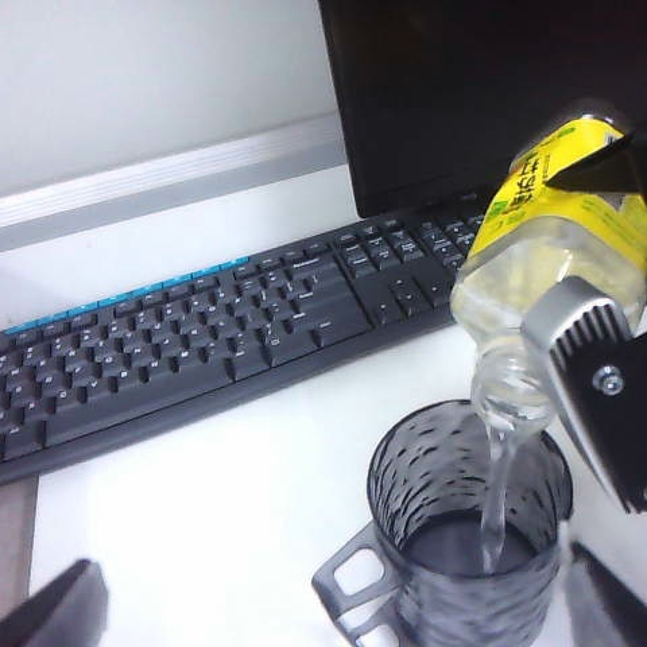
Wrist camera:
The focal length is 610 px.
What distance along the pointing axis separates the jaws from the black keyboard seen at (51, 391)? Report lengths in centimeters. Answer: 26 cm
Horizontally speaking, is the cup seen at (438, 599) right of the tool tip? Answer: Yes
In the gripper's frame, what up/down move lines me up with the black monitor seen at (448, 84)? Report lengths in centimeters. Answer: Up by 3 cm
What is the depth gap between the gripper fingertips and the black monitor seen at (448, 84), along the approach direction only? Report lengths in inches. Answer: 12 in
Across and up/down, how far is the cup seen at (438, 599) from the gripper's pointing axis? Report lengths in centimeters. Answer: Right by 3 cm, then down by 12 cm
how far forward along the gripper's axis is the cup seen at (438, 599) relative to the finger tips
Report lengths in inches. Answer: 3 in
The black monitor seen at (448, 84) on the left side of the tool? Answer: No
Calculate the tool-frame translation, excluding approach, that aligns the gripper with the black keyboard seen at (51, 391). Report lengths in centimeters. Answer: Left by 21 cm, then down by 15 cm
